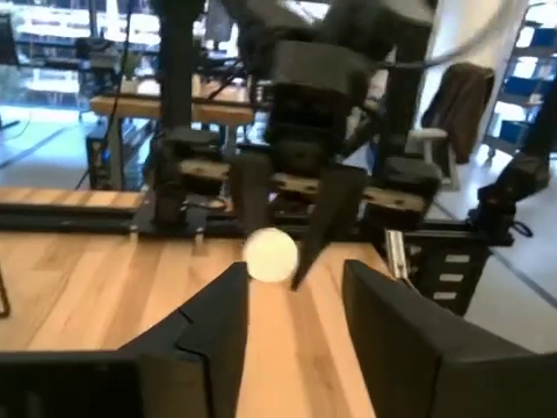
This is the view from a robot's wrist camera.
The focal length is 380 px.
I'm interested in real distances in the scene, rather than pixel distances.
Operator: Distance of the spot at pixel 328,78 relative to the spot at pixel 76,105? Tell me briefly.
Robot: Looks like 4368 millimetres.
Operator: Who's farther from the camera here, the spot at pixel 77,66 or the spot at pixel 267,59? Tell me briefly.
Robot: Looks like the spot at pixel 77,66.
Operator: Which is nearer to us in this shot, the spot at pixel 328,78 or the spot at pixel 76,105? Tell me briefly.
Robot: Closer: the spot at pixel 328,78
Operator: Judging by depth only, is the spot at pixel 42,136 nearer to the viewer than the spot at pixel 332,364?
Robot: No
Operator: the spot at pixel 257,199 further than 120 millimetres from cam
Robot: Yes
